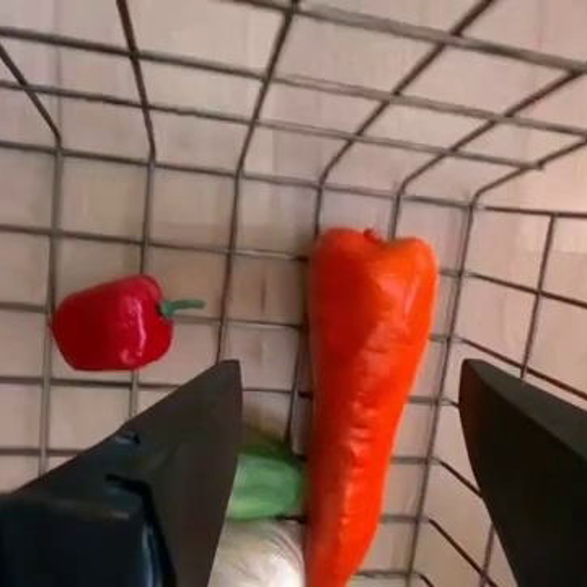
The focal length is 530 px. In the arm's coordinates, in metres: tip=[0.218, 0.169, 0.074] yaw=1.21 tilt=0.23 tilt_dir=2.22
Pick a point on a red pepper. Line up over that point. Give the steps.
Red pepper: pixel (111, 320)
Where the gripper would land: (316, 318)
Gap right in the image ≈ -0.064 m
Gap up in the image ≈ 0.002 m
Image right, in the arm's axes = (cos(yaw), sin(yaw)) = (cos(1.21), sin(1.21)) = (0.353, 0.936)
Image up, in the arm's axes = (-sin(yaw), cos(yaw)) = (-0.936, 0.353)
Move = gap right · image right + gap up · image up = -0.064 · (0.353, 0.936) + 0.002 · (-0.936, 0.353) = (-0.024, -0.059) m
Target = tip + move = (0.218, 0.169) + (-0.024, -0.059) = (0.194, 0.110) m
Length of the move = √((-0.024)² + (-0.059)²) = 0.064 m
Lined up before moving (within 0.02 m)? 0.064 ≥ 0.02, so no
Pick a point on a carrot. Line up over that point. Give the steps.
Carrot: pixel (364, 375)
Where the gripper would land: (316, 318)
Gap right in the image ≈ 0.014 m
Gap up in the image ≈ -0.017 m
Image right, in the arm's axes = (cos(yaw), sin(yaw)) = (cos(1.21), sin(1.21)) = (0.353, 0.936)
Image up, in the arm's axes = (-sin(yaw), cos(yaw)) = (-0.936, 0.353)
Move = gap right · image right + gap up · image up = 0.014 · (0.353, 0.936) + (-0.017) · (-0.936, 0.353) = (0.021, 0.007) m
Target = tip + move = (0.218, 0.169) + (0.021, 0.007) = (0.239, 0.176) m
Length of the move = √(0.021² + 0.007²) = 0.022 m
Lined up before moving (within 0.02 m)? 0.022 ≥ 0.02, so no
